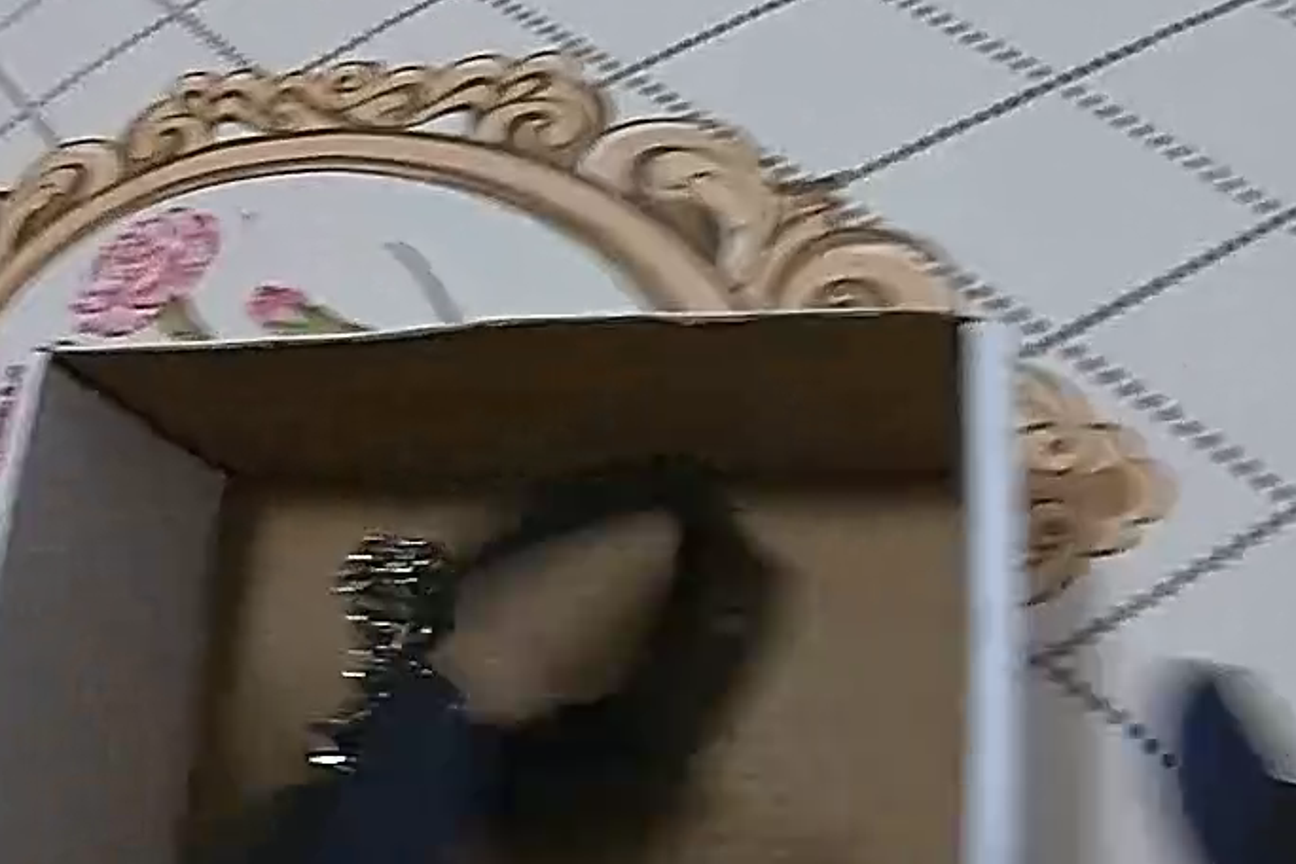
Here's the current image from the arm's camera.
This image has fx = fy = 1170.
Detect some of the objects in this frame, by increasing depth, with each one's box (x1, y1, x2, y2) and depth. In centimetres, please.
1. black round band: [434, 462, 777, 837], 22.0 cm
2. silver metal chain: [307, 534, 451, 769], 23.7 cm

